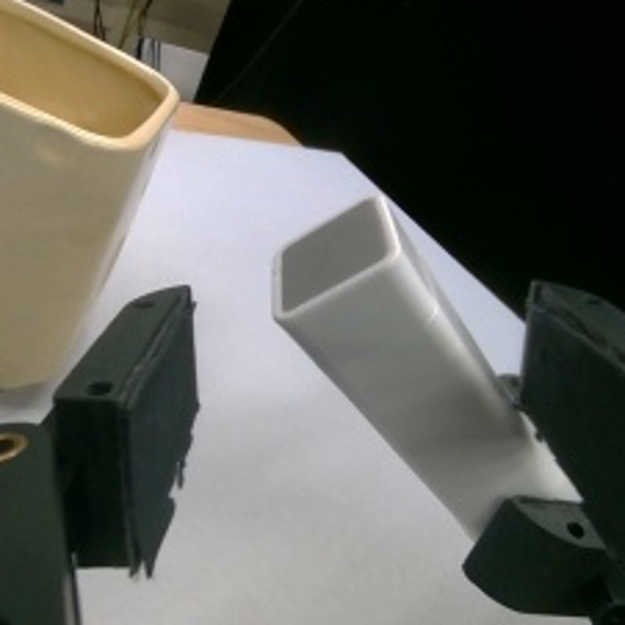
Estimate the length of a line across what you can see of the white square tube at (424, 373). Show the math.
Physical span ≈ 2.1 cm
Endpoints: (362, 414), (473, 342)
Span in pixels = √((473 − 362)² + (414 − 342)²) = 132 px
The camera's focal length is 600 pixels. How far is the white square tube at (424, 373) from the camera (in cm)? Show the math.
Distance from the camera = focal length × physical span ÷ span in pixels = 600 × 2.1 ÷ 132 = 9.5 cm
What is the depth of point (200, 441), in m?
0.245
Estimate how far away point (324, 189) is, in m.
0.532
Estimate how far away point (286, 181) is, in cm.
50.2
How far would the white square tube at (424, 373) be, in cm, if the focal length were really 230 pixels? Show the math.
Distance from the camera = focal length × physical span ÷ span in pixels = 230 × 2.1 ÷ 132 = 3.7 cm
